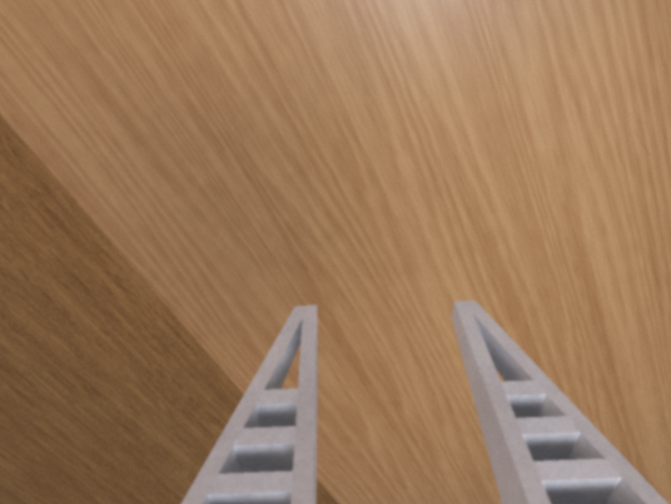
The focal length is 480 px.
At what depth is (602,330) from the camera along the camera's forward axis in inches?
16.13

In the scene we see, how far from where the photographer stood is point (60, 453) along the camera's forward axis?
1.837m

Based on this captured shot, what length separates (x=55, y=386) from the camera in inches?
64.60

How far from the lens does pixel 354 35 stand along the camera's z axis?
0.290 metres

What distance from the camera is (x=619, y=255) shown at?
1.209 ft

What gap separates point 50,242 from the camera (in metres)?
1.328

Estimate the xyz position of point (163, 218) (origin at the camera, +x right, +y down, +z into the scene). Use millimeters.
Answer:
(-129, -25, 364)

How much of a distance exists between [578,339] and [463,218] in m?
0.165

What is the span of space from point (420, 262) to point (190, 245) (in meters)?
0.179

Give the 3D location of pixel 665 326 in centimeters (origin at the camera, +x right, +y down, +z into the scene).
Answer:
(28.1, 6.3, 40.5)

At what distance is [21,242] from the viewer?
1331mm

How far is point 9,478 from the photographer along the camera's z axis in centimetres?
193.3

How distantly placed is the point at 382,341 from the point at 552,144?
0.211m

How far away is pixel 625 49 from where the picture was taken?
0.288m

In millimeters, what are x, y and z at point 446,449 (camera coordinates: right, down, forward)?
(115, 204, 503)
